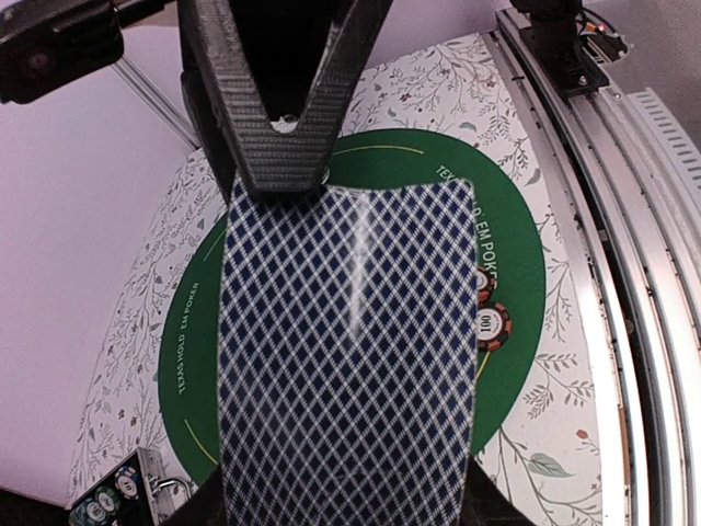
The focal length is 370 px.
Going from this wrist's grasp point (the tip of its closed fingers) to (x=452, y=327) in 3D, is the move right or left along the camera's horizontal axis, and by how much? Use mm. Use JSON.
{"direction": "right", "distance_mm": 21}

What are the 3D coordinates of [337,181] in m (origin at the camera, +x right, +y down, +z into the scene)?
(-0.012, -0.097, 0.468)

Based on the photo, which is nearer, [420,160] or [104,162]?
[420,160]

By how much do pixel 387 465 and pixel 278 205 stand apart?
0.058 meters

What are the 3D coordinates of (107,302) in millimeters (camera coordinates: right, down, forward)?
(-447, 84, 596)

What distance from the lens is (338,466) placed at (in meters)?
0.064

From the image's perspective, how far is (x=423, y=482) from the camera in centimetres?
6.2

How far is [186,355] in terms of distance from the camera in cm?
42.9

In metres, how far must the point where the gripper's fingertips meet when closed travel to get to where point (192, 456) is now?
0.340

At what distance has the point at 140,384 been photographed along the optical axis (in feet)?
1.474

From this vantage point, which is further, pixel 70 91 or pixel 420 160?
pixel 70 91

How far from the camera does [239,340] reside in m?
0.071

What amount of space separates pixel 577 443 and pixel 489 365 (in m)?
0.090

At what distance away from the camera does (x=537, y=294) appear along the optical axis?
0.269 metres

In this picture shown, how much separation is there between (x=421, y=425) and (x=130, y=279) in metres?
0.704

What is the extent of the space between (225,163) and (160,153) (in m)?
0.784

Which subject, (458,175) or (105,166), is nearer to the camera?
(458,175)

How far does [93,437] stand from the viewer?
0.442 meters

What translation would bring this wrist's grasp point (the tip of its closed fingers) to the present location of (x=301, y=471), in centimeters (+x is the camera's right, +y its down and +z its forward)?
(-0.9, -1.1, -3.0)

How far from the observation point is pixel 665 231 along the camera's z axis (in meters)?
0.234

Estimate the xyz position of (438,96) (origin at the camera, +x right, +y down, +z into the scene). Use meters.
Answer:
(0.126, -0.222, 0.474)

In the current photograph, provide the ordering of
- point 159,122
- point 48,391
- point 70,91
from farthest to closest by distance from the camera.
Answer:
point 159,122
point 70,91
point 48,391

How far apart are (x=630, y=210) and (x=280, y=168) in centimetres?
31.7

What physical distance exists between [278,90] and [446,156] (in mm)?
304

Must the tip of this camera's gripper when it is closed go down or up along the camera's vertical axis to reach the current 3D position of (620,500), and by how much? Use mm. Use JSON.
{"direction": "down", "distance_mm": 109}

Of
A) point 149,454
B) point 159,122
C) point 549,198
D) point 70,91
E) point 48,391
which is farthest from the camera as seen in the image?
point 159,122

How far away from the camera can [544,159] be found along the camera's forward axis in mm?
342
